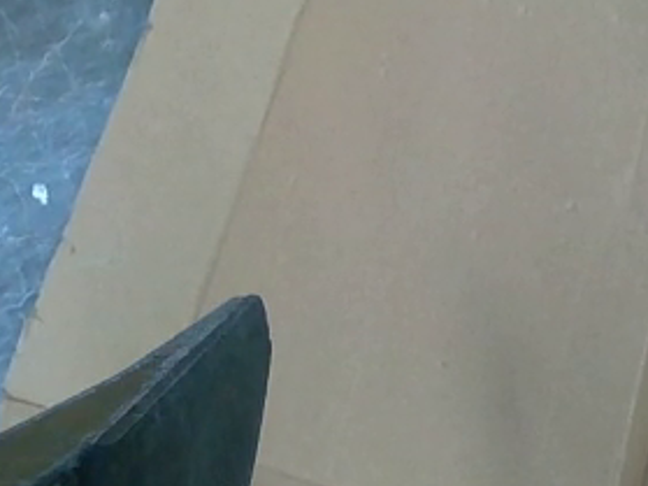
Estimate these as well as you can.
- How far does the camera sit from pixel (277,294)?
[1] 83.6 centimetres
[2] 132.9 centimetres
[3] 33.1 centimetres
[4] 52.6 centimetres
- 3
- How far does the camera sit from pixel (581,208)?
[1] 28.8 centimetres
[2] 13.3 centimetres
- 1
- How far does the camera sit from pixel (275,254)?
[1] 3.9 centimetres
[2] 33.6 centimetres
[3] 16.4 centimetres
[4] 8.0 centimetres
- 2
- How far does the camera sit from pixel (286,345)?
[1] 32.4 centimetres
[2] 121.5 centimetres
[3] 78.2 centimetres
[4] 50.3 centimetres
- 1
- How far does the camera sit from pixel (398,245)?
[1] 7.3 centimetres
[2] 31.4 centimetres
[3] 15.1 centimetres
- 2
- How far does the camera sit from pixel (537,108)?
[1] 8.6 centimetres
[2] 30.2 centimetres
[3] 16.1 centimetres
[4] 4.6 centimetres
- 2
